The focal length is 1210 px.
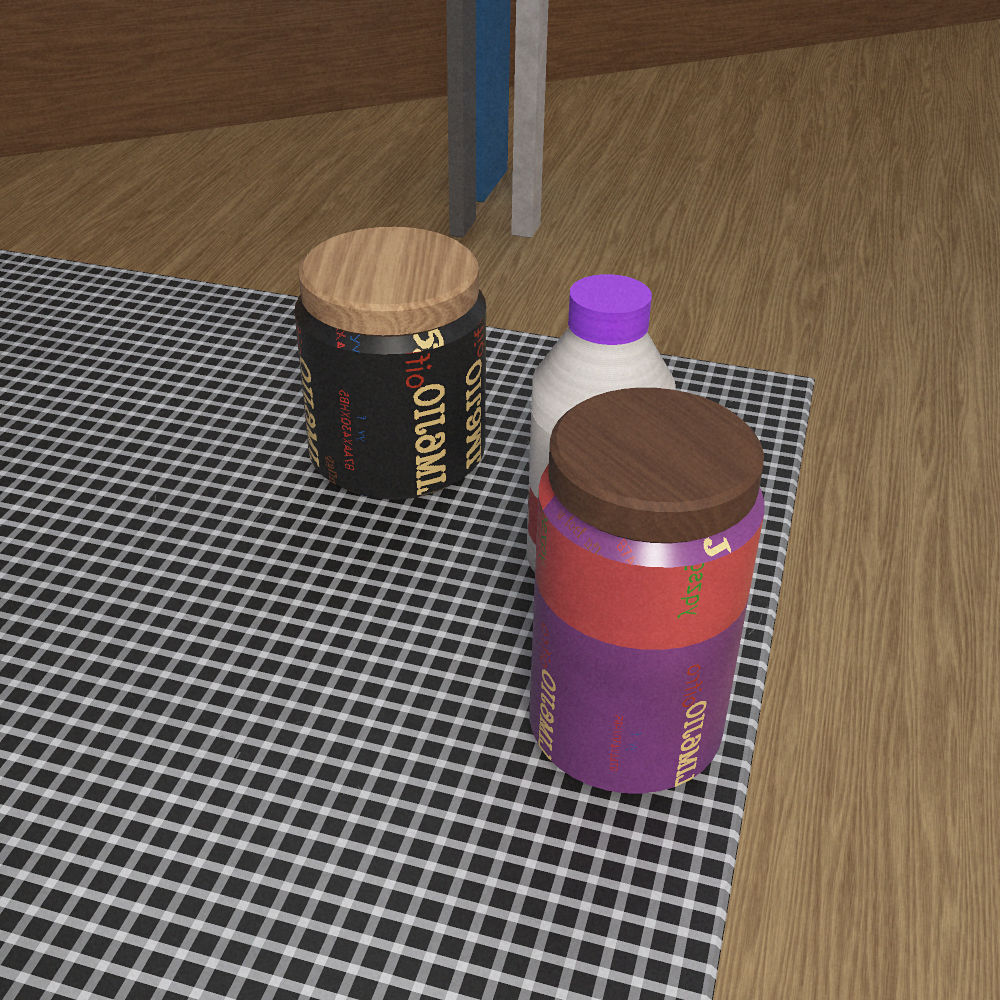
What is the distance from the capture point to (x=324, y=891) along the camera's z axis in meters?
0.386

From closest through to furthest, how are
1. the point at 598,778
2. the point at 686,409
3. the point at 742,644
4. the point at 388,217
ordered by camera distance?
the point at 686,409 → the point at 598,778 → the point at 742,644 → the point at 388,217

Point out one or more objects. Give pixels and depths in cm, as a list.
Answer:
- jar (392, 361): 49.7 cm

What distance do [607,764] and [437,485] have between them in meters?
0.180

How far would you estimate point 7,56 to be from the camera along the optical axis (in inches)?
110.52

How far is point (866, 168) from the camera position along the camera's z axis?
2947 millimetres

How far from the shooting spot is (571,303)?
44.2 cm

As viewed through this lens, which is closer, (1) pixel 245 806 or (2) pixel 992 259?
(1) pixel 245 806

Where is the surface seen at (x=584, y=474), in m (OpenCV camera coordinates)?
(0.024, -0.007, 0.351)

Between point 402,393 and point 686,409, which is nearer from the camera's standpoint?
point 686,409

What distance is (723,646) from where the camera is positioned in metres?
0.382

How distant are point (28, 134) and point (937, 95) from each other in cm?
240.6

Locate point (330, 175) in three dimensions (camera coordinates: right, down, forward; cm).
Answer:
(-40.1, -76.8, 286.9)

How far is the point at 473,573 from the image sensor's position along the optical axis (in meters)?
0.509

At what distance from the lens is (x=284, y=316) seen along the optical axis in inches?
26.78

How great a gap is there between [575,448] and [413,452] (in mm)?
176

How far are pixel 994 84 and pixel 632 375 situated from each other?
3484mm

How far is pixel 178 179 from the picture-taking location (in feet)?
9.312
